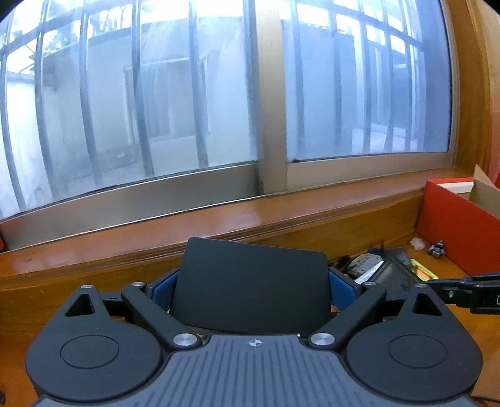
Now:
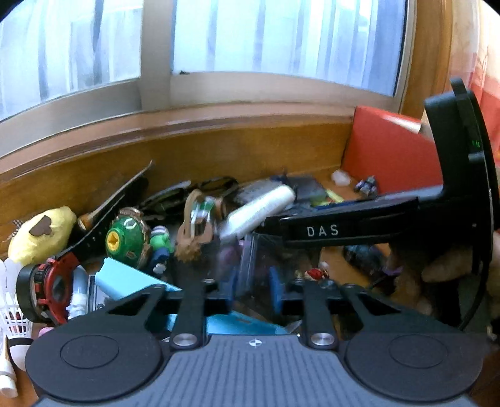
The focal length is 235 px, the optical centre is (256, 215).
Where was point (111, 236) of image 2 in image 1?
hidden
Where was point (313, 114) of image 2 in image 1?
[397, 193]
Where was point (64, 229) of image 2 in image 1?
hidden
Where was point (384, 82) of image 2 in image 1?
[438, 140]
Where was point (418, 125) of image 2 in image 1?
[471, 183]
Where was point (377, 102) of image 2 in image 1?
[435, 161]
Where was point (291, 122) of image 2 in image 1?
[383, 205]
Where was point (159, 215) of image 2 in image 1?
hidden
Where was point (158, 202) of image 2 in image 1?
hidden
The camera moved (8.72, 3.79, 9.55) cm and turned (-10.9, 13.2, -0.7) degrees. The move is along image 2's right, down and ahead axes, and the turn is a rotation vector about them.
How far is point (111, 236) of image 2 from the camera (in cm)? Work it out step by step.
In image 1: hidden, so can't triangulate
Depth ≈ 16.3 cm
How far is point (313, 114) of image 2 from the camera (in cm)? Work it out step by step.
In image 1: (397, 193)
Lens distortion: too large to triangulate
Depth ≈ 33.2 cm
